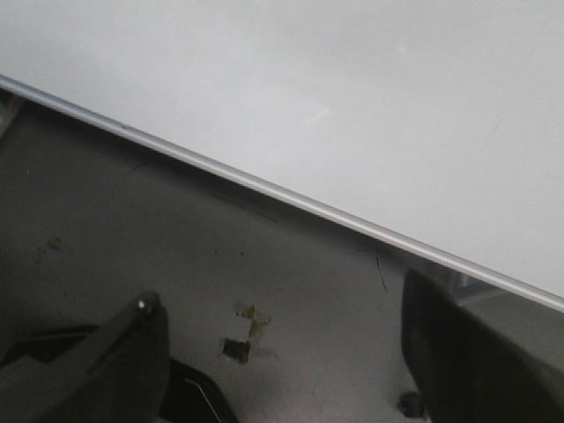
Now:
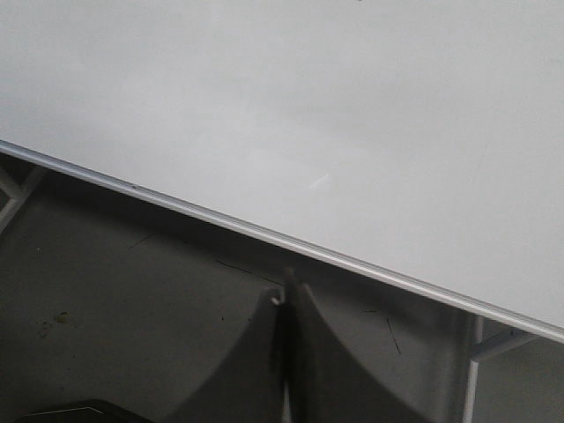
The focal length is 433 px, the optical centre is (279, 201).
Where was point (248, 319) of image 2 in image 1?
[241, 253]
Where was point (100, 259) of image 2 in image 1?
[92, 188]
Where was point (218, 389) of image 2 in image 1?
on the gripper
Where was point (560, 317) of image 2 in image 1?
[553, 284]
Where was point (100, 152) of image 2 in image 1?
[83, 88]
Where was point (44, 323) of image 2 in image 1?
[38, 249]
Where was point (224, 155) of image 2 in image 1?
[218, 100]
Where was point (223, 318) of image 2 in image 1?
[216, 251]
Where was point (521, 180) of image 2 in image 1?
[536, 147]
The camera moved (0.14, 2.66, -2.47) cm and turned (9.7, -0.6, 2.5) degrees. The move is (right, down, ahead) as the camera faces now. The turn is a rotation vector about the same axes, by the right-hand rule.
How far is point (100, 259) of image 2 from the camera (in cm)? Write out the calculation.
In image 1: (92, 188)
Lens distortion: small
With the camera's turn undone = (92, 188) rotated by (-9.7, 0.6, -2.5) degrees = (97, 270)
Shift in y = 270 - 259 = 11 px
Pixels from centre = 270 - 201 = 69 px
Depth = (focal length * move down - pixels from centre * move ahead) / shift = (433 * 2.66 - 69 * (-2.47)) / 11 = (1151.78 - (-170.43)) / 11 = 1322.21 / 11 = 120.2 cm
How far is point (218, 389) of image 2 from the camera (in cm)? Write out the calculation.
In image 1: it moves with the camera, so can't triangulate
Estimated depth ~ 6.9 cm
